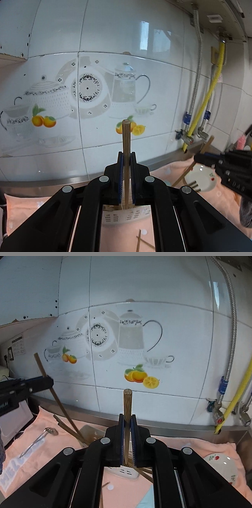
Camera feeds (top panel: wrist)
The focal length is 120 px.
Question: How much larger is the depth of the surface at (x=163, y=82) than that of the surface at (x=79, y=130)?
Answer: 4.7 cm.

Question: Determine whether the surface at (x=40, y=132) is positioned at a distance of less than 20 cm from the camera. Yes or no?
Answer: No.

Question: the depth at the surface at (x=139, y=107)?
Answer: 33.9 cm.

Question: Okay, the surface at (x=127, y=110) versus the surface at (x=149, y=133): which one's closer to the camera?
Answer: The surface at (x=127, y=110).

